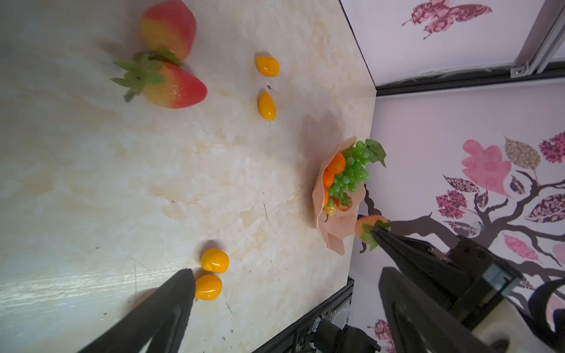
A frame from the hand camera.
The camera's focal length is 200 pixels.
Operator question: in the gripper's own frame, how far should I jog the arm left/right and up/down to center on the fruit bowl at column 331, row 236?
right 113 mm, down 257 mm
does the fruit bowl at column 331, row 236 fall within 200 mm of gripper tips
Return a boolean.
false
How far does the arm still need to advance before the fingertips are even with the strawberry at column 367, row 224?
approx. 112 mm
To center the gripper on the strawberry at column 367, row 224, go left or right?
right
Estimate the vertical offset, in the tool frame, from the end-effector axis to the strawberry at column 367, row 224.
down 66 mm
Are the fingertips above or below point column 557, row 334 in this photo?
above
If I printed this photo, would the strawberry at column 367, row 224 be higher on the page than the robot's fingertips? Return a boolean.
true
